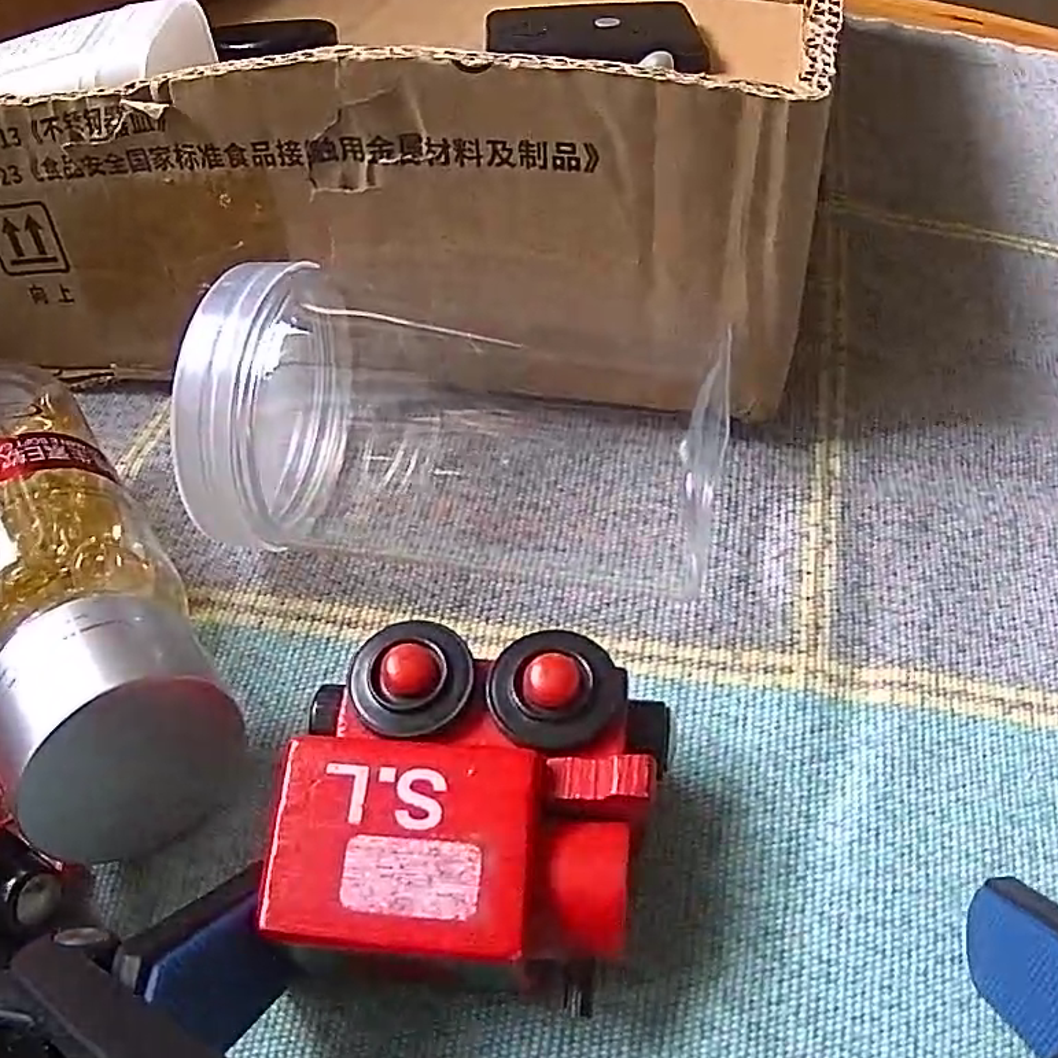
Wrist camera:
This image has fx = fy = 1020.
Input: How wide is the red toy train at column 457, row 814 from the gripper's point of view?
Output: about 4.9 cm
Input: How far apart, point to point, are the red toy train at column 457, row 814 and the cardboard box at column 594, row 213?
Output: about 10.3 cm
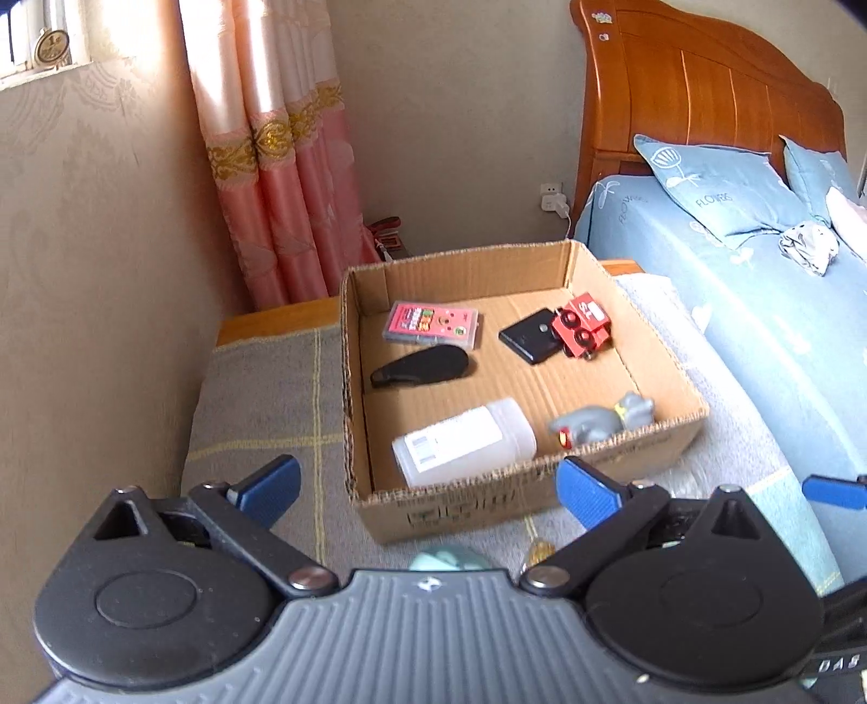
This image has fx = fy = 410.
Input: How far apart, point to point, are the white bottle at column 486, row 438 and the cardboard box at column 507, row 282?
Output: about 23.7 cm
